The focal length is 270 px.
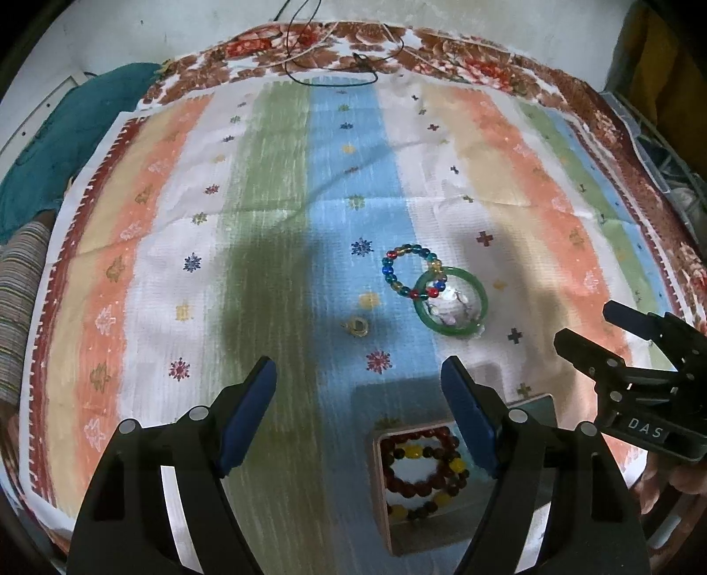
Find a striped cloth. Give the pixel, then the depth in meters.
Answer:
(274, 185), 0.308 meters

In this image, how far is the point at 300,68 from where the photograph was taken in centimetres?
46.9

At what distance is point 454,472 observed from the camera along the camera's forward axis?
18.6 centimetres

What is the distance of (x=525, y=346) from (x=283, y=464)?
254 millimetres

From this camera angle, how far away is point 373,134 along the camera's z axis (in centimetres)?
36.2

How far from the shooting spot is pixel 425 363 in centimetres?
23.2

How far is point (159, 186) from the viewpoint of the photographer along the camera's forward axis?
0.998 ft

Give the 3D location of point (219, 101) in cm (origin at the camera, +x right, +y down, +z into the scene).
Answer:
(-28.4, -38.9, 40.2)

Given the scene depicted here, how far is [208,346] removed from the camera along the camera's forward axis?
22.1 cm

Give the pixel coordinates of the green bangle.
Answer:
[450, 300]

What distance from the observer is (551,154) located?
1.341ft

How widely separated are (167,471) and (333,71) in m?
0.743

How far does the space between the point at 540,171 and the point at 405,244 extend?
333mm

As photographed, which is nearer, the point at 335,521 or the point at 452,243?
the point at 335,521

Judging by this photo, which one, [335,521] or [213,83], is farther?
[213,83]

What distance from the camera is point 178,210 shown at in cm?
28.6

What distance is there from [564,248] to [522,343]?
0.177m

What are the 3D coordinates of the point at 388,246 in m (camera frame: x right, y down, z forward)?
(0.031, -0.047, 0.279)

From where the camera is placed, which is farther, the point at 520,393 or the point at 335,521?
the point at 520,393
